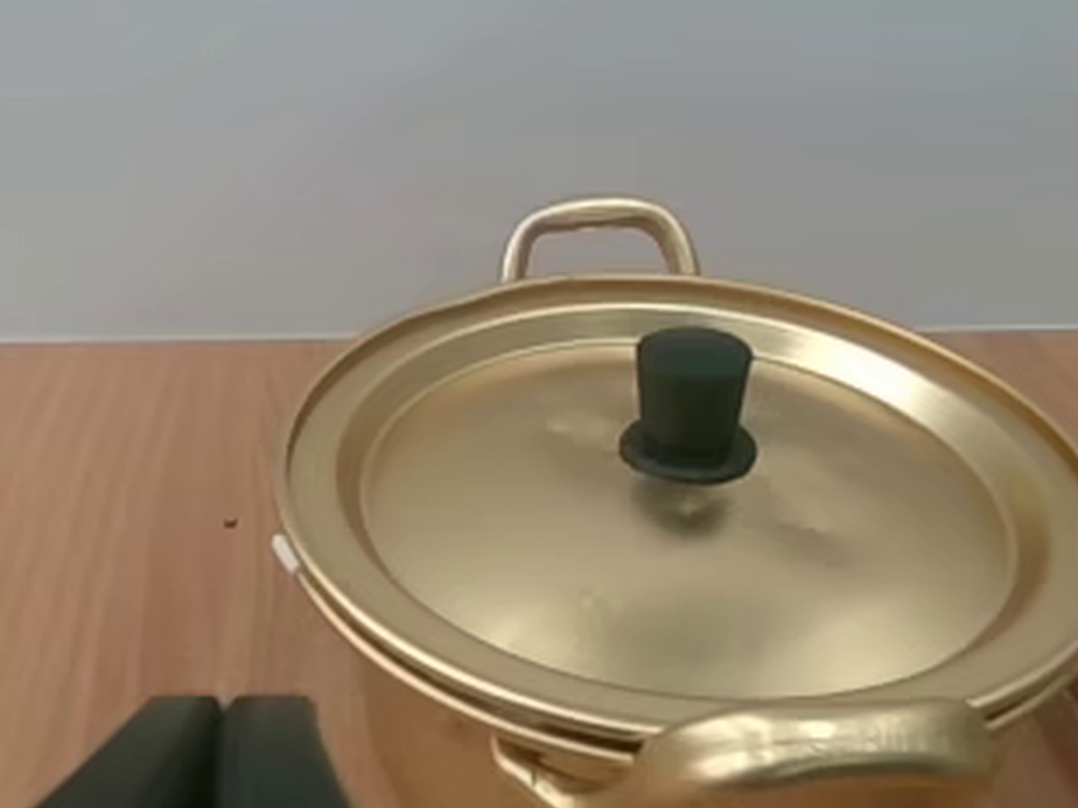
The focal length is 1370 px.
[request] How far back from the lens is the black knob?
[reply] 27.2 cm.
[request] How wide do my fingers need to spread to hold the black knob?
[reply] 2.0 cm.
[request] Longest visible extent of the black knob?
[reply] 3.1 cm.
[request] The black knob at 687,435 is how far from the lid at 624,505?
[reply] 1.9 cm.
